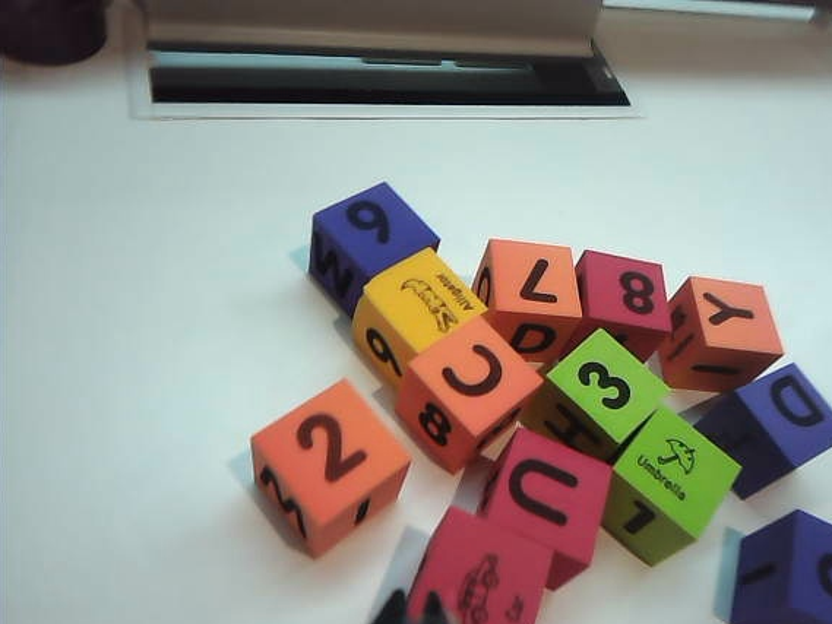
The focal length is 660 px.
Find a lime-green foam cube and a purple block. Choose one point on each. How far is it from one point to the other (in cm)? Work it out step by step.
Lime-green foam cube: at (671, 478), depth ≈ 32.5 cm
Purple block: at (363, 234), depth ≈ 36.0 cm
Gap across the image ≈ 20.1 cm
Depth gap = 36.0 - 32.5 = 3.5 cm
Distance = √(gap across the image² + depth gap²) = √(20.1² + 3.5²) = 20.4 cm
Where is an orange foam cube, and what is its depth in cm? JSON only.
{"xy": [525, 281], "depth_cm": 36.9}
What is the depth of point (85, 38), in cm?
43.7
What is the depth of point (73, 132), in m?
0.410
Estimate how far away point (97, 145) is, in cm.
40.9
